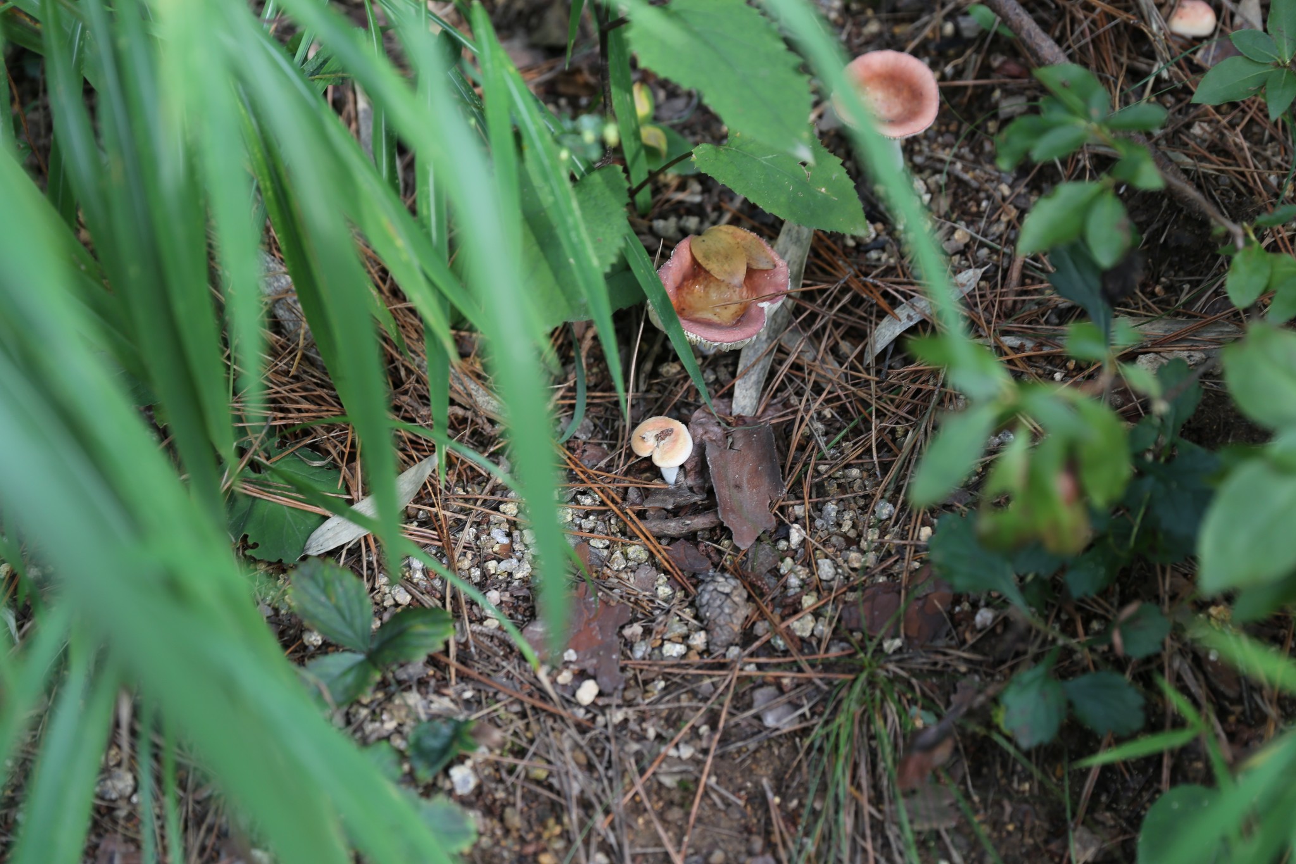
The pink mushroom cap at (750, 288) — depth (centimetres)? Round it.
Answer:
50 centimetres
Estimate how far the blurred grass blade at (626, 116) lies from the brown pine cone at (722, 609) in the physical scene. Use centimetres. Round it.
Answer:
25 centimetres
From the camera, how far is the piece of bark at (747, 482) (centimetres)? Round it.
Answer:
48 centimetres
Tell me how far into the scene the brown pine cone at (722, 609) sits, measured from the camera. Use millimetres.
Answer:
445 millimetres
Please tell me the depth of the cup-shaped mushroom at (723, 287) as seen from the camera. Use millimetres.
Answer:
498 millimetres
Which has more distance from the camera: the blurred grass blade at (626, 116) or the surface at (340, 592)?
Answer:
The blurred grass blade at (626, 116)
